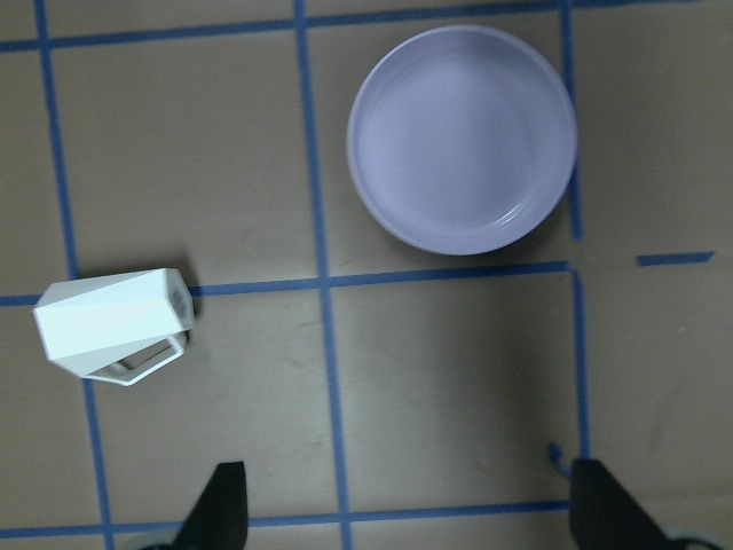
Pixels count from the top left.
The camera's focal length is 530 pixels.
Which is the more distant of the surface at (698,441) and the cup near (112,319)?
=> the surface at (698,441)
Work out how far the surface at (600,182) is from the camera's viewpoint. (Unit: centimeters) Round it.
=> 49 cm
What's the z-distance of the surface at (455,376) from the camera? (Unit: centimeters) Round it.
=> 51 cm
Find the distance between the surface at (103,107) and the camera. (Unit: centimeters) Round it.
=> 49 cm
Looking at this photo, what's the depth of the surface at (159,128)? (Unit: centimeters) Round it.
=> 49 cm
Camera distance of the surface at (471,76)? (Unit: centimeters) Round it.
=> 48 cm
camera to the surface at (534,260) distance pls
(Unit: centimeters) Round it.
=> 50 cm
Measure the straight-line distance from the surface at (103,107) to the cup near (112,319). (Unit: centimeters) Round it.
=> 20 cm
